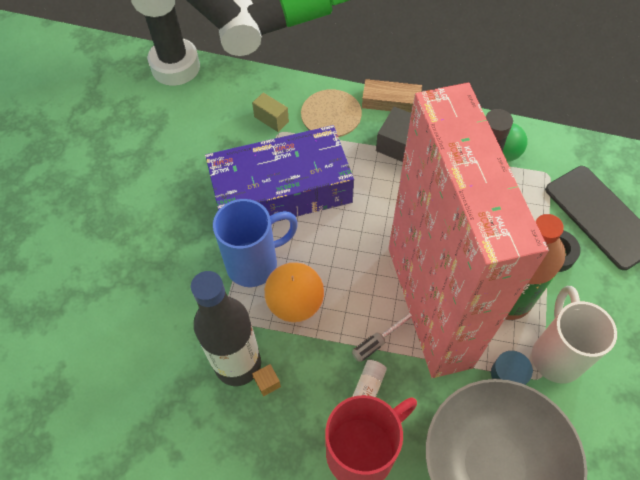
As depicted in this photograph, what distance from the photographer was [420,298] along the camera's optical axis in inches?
29.58

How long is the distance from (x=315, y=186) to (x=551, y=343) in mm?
355

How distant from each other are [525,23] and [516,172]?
165.8 cm

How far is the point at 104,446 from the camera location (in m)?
0.749

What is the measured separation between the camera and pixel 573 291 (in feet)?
2.436

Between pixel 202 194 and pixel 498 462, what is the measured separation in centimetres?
53.3

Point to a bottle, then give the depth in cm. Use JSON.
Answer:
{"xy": [224, 331], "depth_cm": 64.6}

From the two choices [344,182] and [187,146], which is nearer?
[344,182]

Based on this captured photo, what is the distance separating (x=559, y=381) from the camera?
77.2 cm

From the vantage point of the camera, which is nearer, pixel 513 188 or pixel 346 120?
pixel 513 188

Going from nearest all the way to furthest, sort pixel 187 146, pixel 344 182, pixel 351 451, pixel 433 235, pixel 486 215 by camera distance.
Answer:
1. pixel 486 215
2. pixel 433 235
3. pixel 351 451
4. pixel 344 182
5. pixel 187 146

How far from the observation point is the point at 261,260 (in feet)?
2.603

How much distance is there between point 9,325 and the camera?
0.826 meters

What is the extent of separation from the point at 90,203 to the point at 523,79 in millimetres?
1748

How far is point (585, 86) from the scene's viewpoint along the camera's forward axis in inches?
86.59

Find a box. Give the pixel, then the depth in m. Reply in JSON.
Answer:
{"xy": [459, 230], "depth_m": 0.558}

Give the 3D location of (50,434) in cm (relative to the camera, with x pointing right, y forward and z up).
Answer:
(-32.3, 75.7, -23.3)

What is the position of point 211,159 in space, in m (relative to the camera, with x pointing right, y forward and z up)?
(-0.150, 0.875, 0.112)

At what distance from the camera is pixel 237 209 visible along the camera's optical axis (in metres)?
0.798
